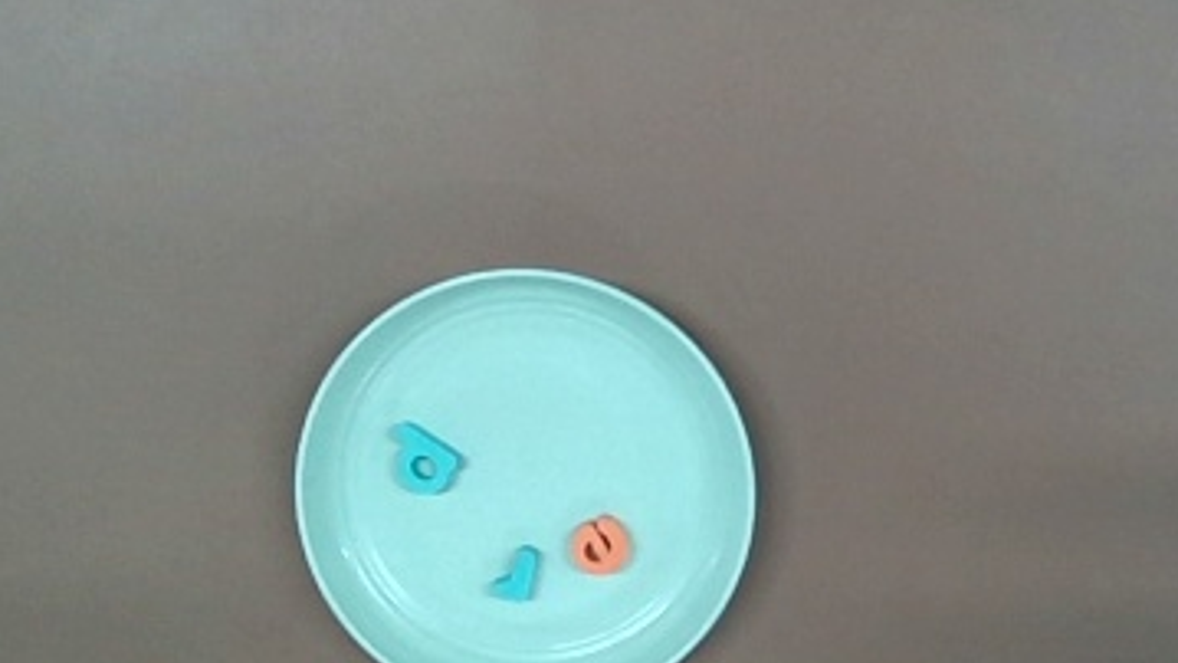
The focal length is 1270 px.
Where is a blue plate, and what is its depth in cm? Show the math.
Location: (510, 408)
Edges: (364, 331), (684, 651)
Span in the image = √((684 − 364)² + (651 − 331)²) = 453 px
Real span ≈ 19.7 cm
Distance from the camera = focal length × real span ÷ span in the image = 1270 × 19.7 ÷ 453 = 55.2 cm
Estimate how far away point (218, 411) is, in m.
0.57
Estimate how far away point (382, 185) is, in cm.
55.6
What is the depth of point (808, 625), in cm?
58.0
